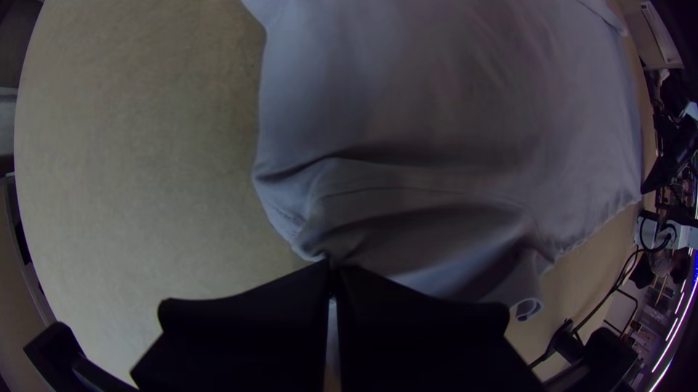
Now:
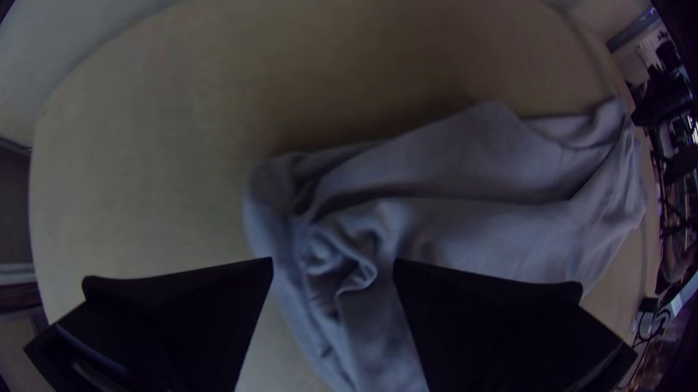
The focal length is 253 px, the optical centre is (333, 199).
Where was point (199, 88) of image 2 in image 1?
out of view
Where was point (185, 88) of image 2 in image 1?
out of view
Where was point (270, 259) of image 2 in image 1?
on the gripper
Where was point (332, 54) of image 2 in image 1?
out of view
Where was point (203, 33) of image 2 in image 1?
out of view
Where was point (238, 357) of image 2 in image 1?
on the gripper
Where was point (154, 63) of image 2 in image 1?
out of view
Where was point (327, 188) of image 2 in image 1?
out of view
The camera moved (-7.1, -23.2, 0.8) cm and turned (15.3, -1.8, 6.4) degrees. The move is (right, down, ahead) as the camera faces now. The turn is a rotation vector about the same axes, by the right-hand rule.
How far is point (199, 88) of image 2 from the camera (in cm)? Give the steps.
In image 1: out of view, so can't triangulate
Depth by eye ≈ 15.6 cm
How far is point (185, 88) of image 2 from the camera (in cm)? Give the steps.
In image 1: out of view, so can't triangulate
Depth by eye ≈ 15.6 cm
